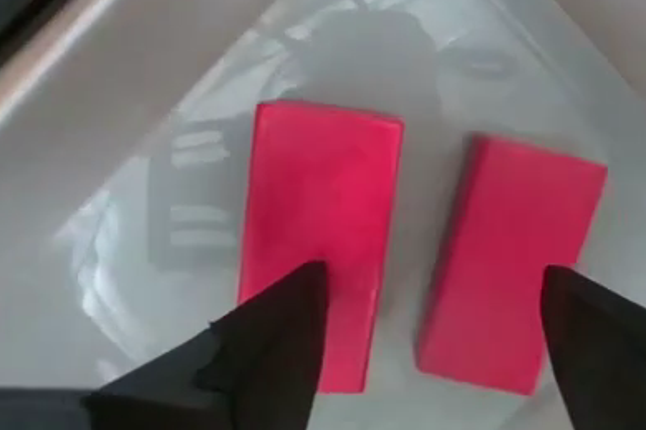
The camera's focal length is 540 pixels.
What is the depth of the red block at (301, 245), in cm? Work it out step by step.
True span ≈ 3.1 cm
Edge pixels: (244, 238), (385, 256)
Apparent span = √((385 − 244)² + (256 − 238)²) = 142 px
Depth = focal length × true span ÷ apparent span = 540 × 3.1 ÷ 142 = 11.8 cm
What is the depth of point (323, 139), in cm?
11.2
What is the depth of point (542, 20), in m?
0.143
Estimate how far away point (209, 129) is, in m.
0.143
